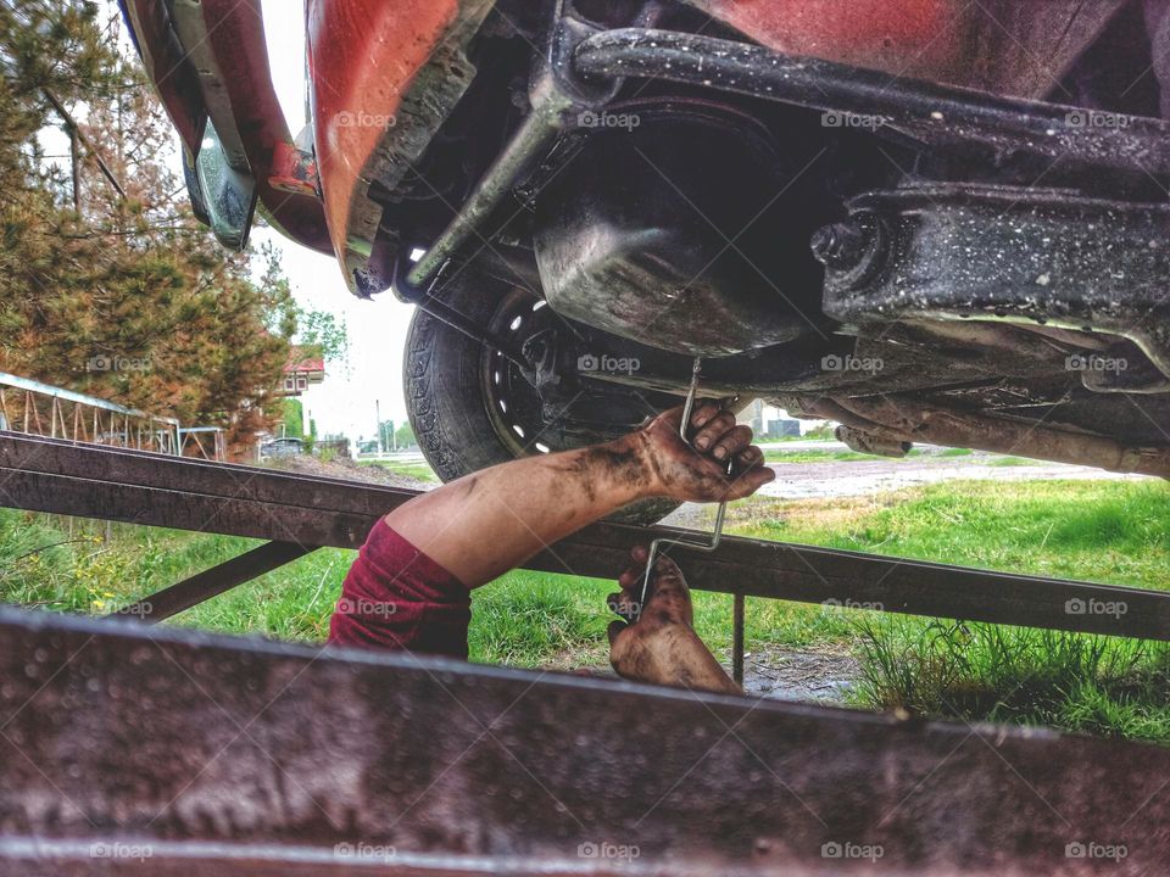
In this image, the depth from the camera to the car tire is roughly 160cm.
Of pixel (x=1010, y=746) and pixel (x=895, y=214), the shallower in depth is pixel (x=1010, y=746).
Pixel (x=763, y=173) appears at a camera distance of 89cm.
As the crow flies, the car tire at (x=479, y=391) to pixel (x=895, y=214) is 96cm.
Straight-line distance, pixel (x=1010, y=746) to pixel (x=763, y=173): 54cm.
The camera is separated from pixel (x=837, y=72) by 72cm.
